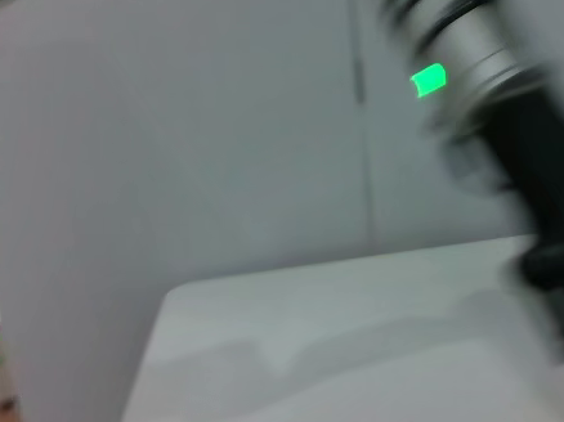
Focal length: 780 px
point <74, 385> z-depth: 86.4 cm
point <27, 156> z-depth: 78.4 cm
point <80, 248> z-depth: 81.7 cm
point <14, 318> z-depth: 83.7 cm
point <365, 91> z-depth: 76.9 cm
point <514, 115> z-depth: 41.9 cm
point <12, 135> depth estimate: 77.7 cm
